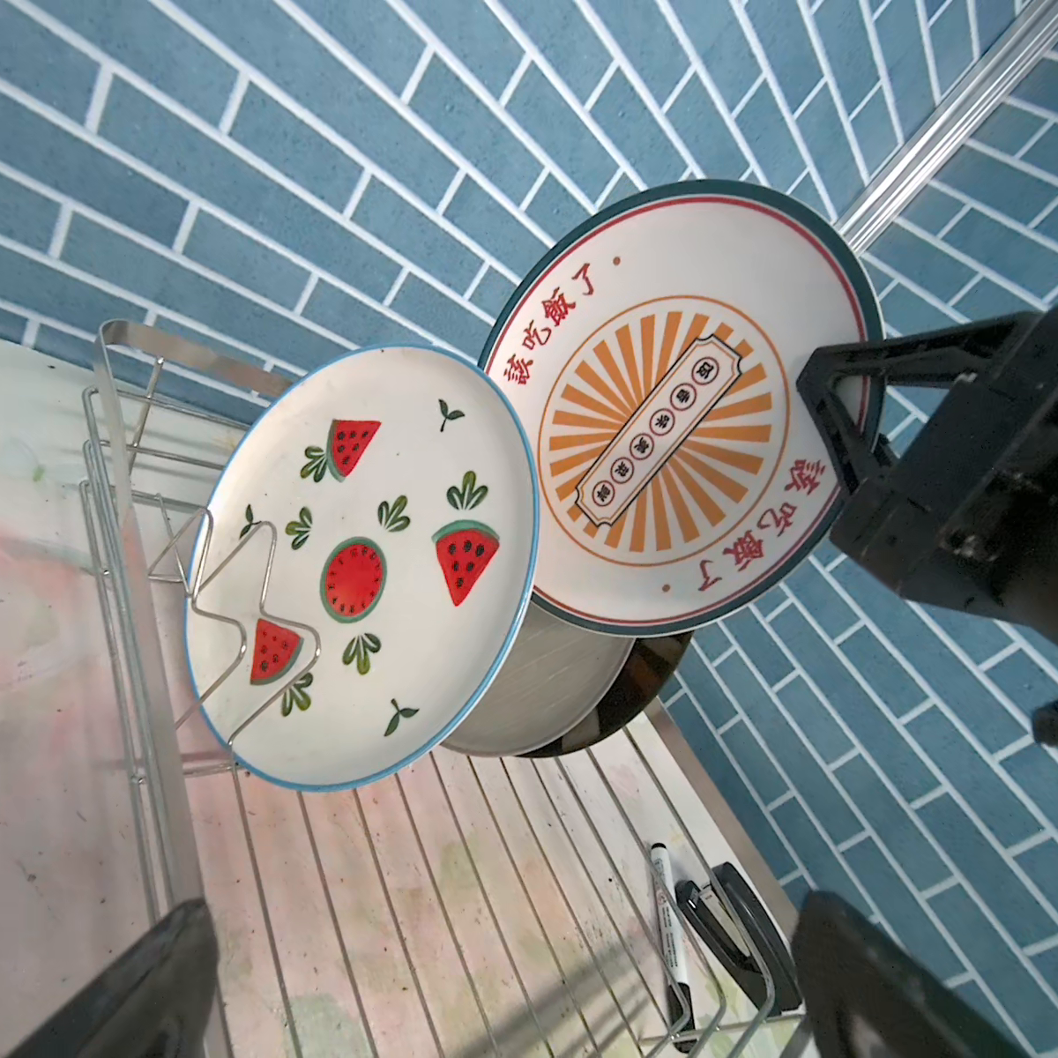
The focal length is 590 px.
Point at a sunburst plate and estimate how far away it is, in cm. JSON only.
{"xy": [670, 439], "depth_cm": 25.8}
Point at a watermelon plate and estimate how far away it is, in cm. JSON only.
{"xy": [361, 567], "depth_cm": 28.9}
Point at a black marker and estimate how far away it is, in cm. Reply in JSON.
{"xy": [664, 903], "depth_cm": 44.5}
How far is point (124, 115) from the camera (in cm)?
36.4
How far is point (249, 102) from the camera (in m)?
0.385
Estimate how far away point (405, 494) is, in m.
0.290
